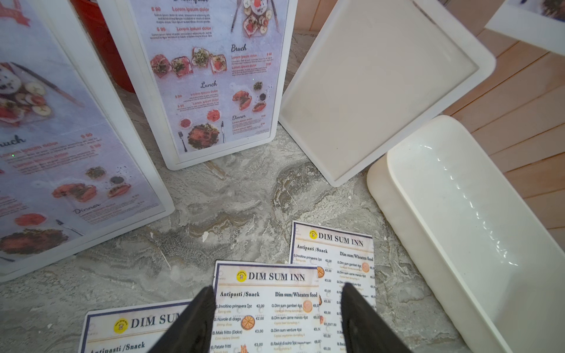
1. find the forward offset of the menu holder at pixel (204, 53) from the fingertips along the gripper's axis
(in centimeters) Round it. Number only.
16
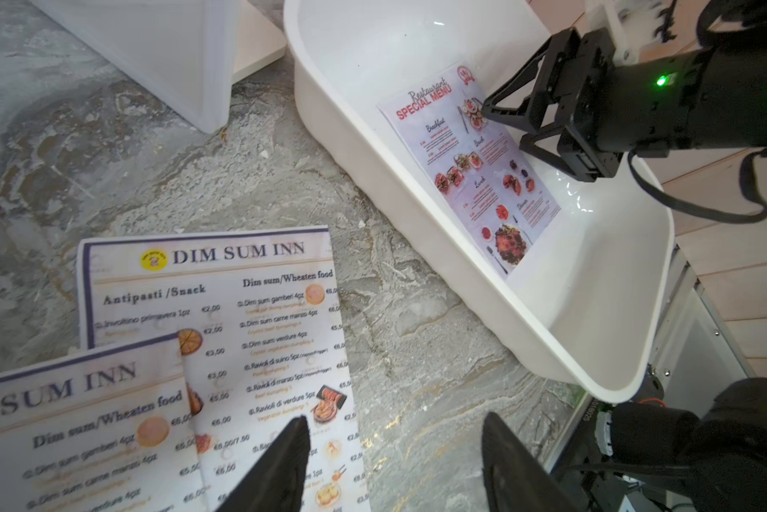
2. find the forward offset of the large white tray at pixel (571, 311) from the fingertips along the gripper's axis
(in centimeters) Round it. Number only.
18
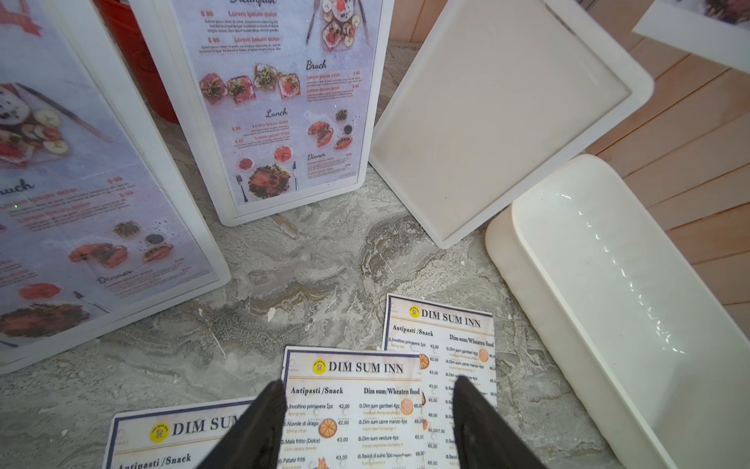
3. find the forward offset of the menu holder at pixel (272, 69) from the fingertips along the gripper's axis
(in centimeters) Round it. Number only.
16
